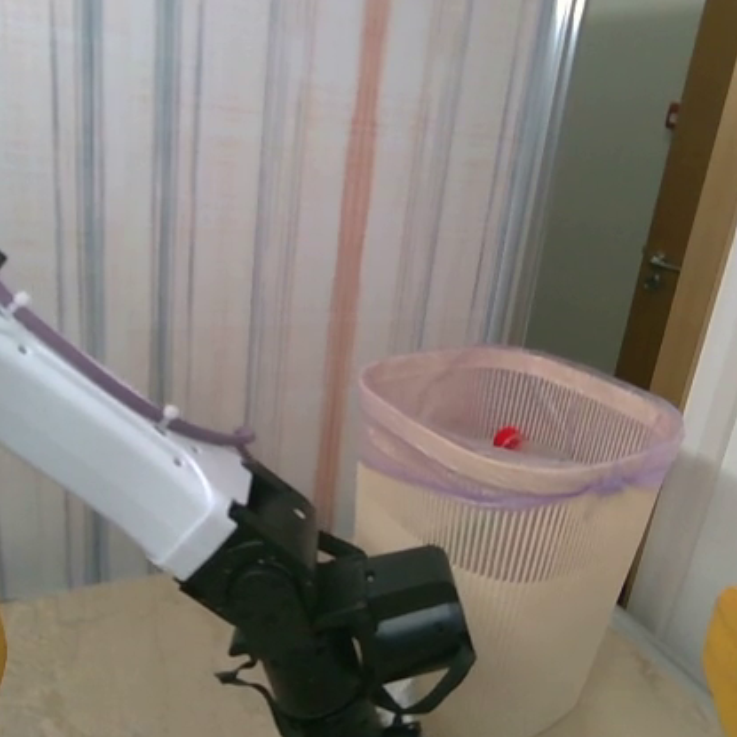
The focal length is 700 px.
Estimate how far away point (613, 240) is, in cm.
238.4
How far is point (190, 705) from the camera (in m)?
0.639
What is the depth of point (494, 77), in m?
0.855
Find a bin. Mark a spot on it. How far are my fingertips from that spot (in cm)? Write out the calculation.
Where the fingertips would meet: at (352, 617), depth ≈ 9.4 cm
Bin: at (538, 512), depth ≈ 49.7 cm
Ahead = object depth - fingertip depth = 49.7 - 9.4 = 40.3 cm
Right of the fingertips ≈ 13.6 cm
Down from the fingertips ≈ 7.1 cm
Total distance = √(ahead² + right² + down²) = √(40.3² + 13.6² + 7.1²) = 43.1 cm
